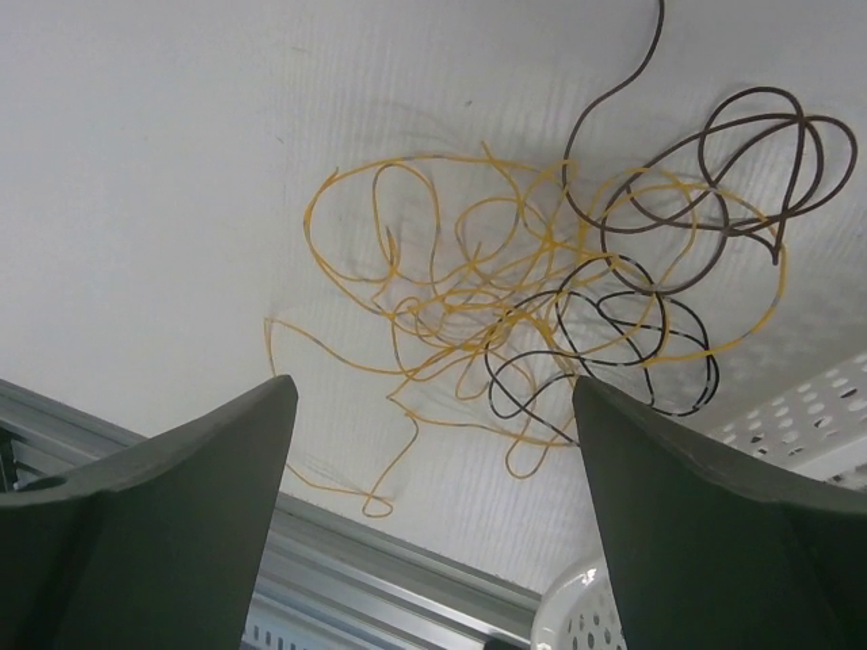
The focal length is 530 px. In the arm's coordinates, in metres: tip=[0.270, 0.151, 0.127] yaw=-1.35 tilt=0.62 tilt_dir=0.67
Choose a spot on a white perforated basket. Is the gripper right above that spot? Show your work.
White perforated basket: at (808, 432)
Going straight down, the gripper lands at: (508, 277)
Error right in the image ~ 0.120 m
Error up in the image ~ -0.034 m
Image right, in the arm's axes = (cos(yaw), sin(yaw)) = (cos(-1.35), sin(-1.35)) = (0.219, -0.976)
Image up, in the arm's axes = (-sin(yaw), cos(yaw)) = (0.976, 0.219)
Move = error right * image right + error up * image up = 0.120 * (0.219, -0.976) + (-0.034) * (0.976, 0.219) = (-0.007, -0.125) m
New position = tip + move = (0.270, 0.151) + (-0.007, -0.125) = (0.263, 0.026) m
Length of the move = sqrt((-0.007)**2 + (-0.125)**2) = 0.125 m
Lined up (within 0.02 m)? 0.125 >= 0.02, so no
